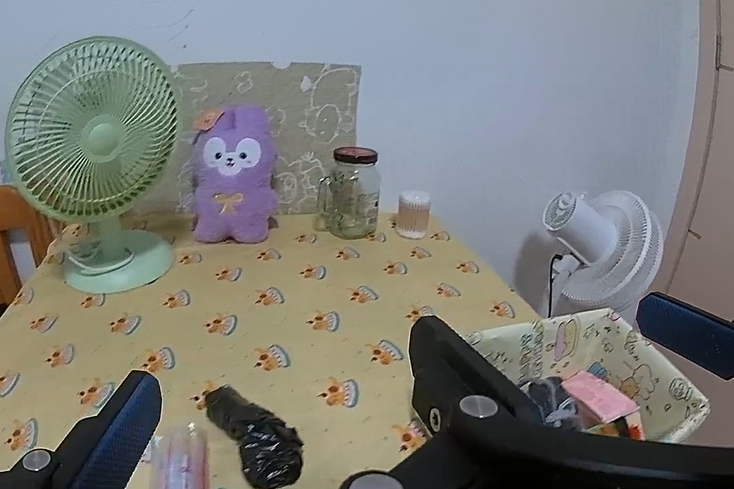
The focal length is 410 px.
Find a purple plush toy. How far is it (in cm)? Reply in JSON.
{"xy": [234, 182], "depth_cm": 60.9}
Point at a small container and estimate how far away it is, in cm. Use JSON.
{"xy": [415, 215], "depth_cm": 67.4}
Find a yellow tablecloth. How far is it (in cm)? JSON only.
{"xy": [310, 289], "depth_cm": 53.1}
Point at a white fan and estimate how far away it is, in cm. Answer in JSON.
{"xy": [609, 250], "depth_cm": 68.7}
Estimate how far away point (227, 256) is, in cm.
60.6
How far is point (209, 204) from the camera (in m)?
0.618
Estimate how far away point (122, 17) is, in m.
0.540
